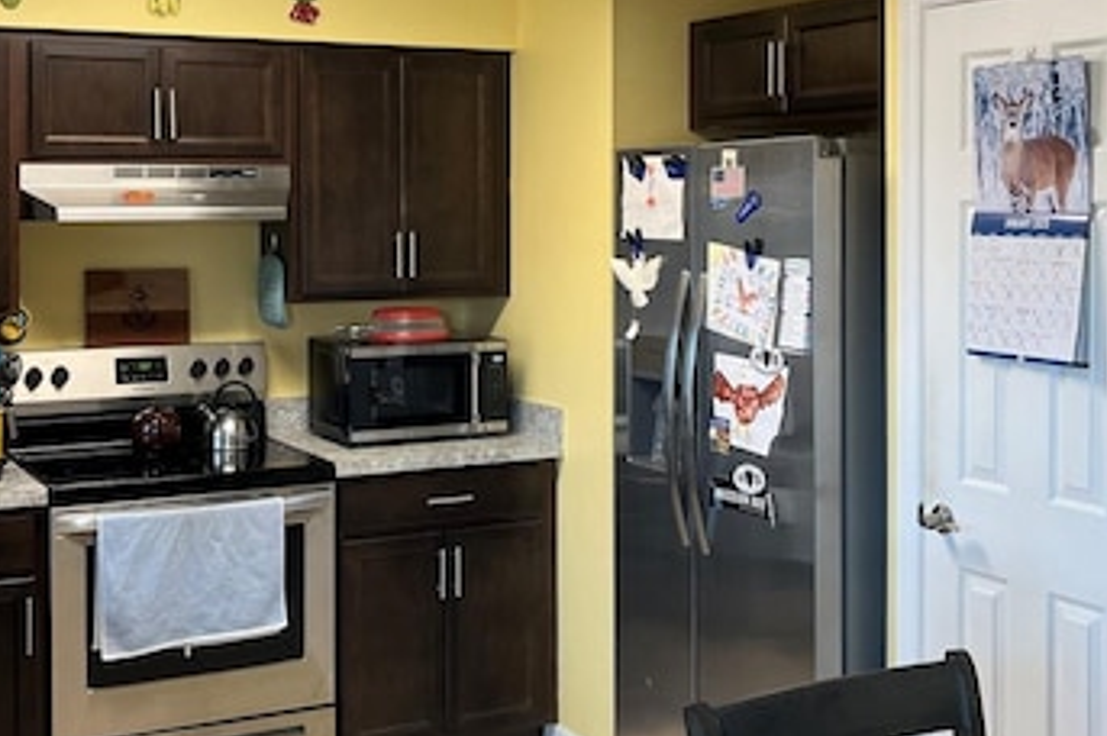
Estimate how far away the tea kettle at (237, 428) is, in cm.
445.3
